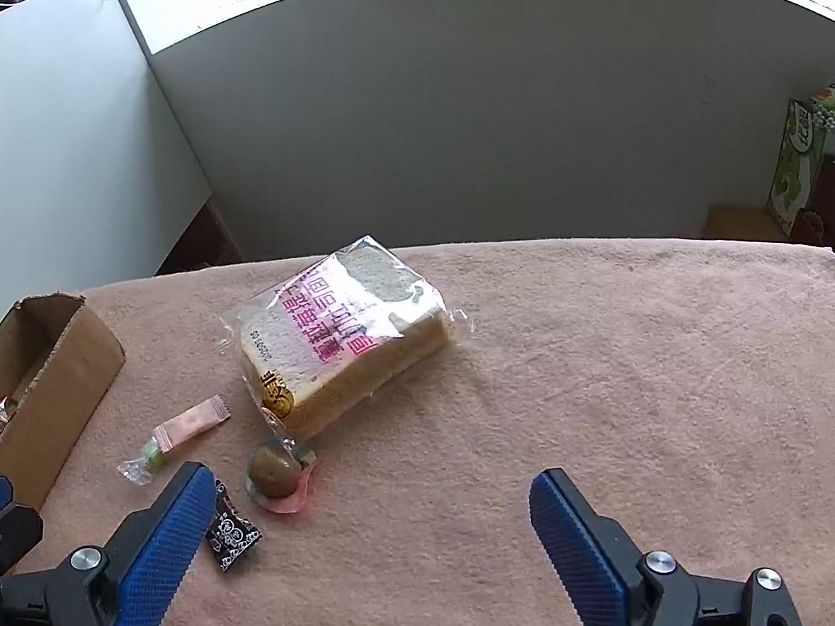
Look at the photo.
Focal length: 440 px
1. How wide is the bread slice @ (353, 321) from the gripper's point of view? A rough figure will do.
Approximately 0.11 metres.
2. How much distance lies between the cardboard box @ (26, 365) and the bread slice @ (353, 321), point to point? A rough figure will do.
Approximately 0.37 metres.
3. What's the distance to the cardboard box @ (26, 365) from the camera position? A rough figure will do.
Approximately 0.35 metres.
